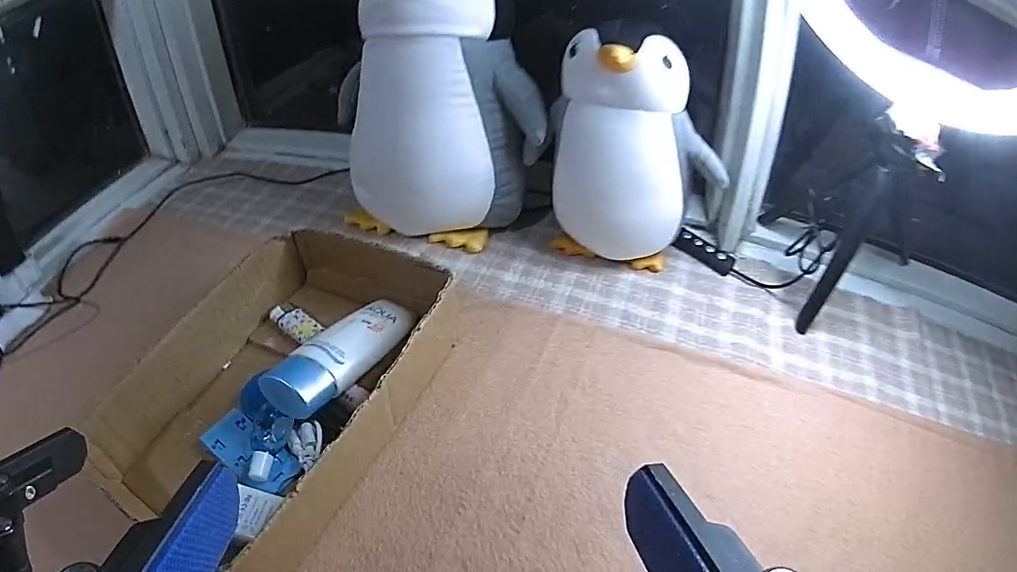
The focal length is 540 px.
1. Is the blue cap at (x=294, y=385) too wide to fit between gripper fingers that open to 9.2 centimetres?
No
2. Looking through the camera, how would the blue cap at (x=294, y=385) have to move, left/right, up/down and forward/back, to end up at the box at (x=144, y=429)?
Left by 13.2 centimetres, down by 4.2 centimetres, forward by 3.8 centimetres
